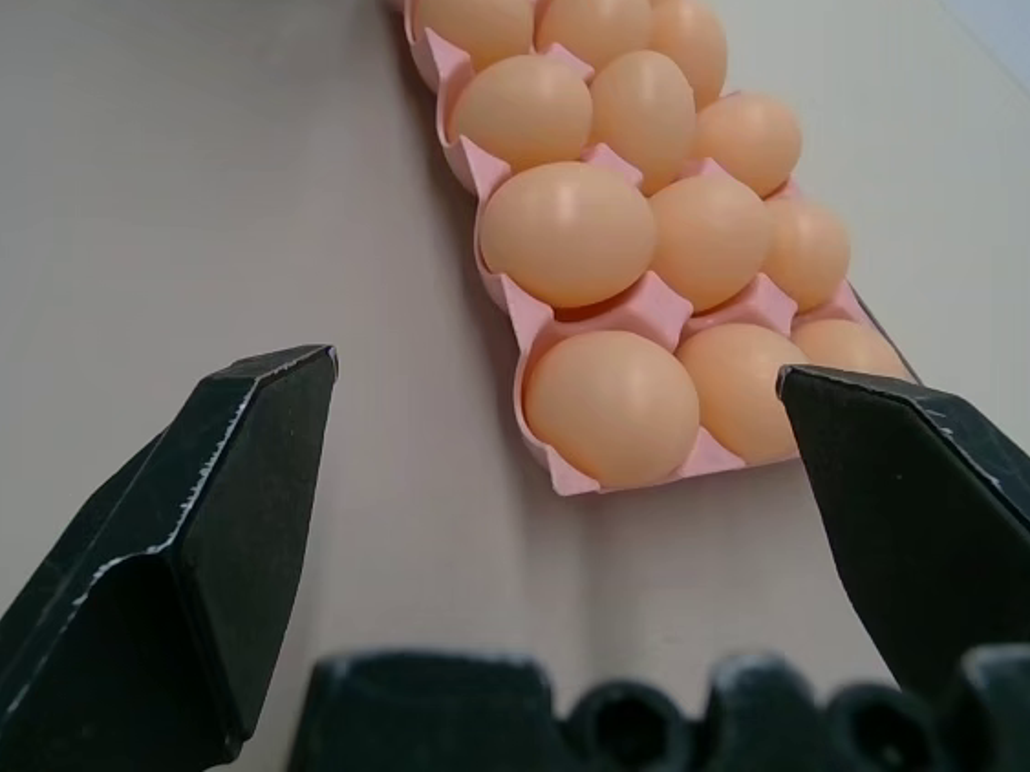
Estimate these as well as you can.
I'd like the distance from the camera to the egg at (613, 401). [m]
Somewhere near 0.169 m.
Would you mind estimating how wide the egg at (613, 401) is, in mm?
I'd estimate 42 mm.
